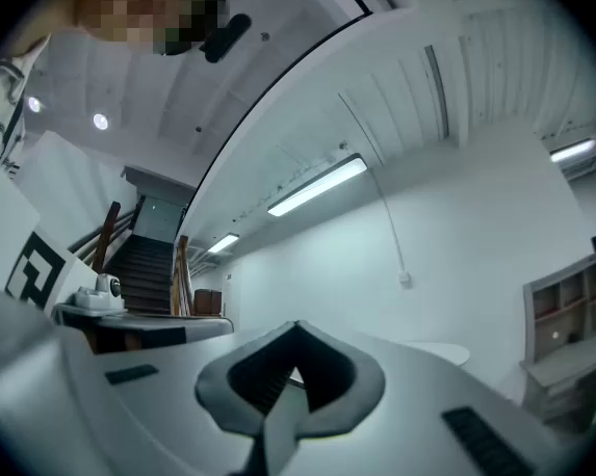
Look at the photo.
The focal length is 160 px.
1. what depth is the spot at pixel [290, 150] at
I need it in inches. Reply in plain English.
From where the picture was taken, the spot at pixel [290, 150] is about 55.7 inches away.
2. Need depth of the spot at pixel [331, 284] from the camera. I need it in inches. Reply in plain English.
The spot at pixel [331, 284] sits 67.0 inches from the camera.
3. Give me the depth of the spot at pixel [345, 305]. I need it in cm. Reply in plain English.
The distance from the camera to the spot at pixel [345, 305] is 151.8 centimeters.
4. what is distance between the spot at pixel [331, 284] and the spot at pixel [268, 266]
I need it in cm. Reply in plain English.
A string stretched from the spot at pixel [331, 284] to the spot at pixel [268, 266] would measure 121.0 centimeters.
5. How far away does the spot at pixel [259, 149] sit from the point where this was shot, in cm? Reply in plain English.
Relative to the camera, the spot at pixel [259, 149] sits at a depth of 121.9 centimeters.
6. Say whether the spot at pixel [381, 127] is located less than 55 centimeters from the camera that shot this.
Nope
